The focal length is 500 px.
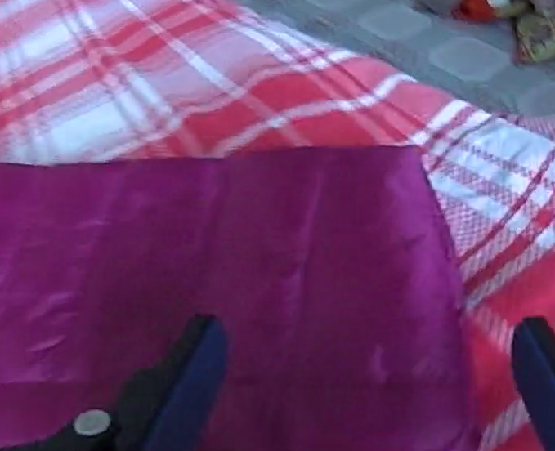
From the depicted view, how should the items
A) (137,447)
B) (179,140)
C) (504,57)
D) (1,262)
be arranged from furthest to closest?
(504,57), (179,140), (1,262), (137,447)

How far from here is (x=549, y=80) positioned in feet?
3.677

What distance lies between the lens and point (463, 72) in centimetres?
120.8

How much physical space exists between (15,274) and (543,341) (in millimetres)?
222

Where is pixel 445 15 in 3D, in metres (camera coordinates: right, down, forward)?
(0.499, -0.645, 1.377)

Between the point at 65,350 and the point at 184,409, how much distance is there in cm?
12.3

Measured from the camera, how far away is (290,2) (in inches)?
65.11

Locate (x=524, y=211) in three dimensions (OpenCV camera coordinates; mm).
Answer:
(102, -5, 190)

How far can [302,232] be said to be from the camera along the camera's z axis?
7.62 inches

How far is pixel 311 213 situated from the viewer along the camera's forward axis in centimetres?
19.9

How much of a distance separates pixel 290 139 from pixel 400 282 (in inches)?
4.47

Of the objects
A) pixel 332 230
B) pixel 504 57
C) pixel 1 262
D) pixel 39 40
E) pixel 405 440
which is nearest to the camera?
pixel 405 440

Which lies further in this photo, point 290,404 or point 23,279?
point 23,279

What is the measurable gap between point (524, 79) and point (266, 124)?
1133 mm

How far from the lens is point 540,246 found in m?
0.175

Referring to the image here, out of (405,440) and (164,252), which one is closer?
(405,440)

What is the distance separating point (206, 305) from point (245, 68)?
7.07 inches

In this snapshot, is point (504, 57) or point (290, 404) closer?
point (290, 404)

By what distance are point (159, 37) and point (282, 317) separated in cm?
27.9

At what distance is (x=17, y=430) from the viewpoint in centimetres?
17.2

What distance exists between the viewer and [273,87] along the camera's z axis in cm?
29.2

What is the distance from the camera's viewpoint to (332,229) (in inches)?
7.49

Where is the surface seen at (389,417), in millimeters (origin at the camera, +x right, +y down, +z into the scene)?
(32, 59, 143)
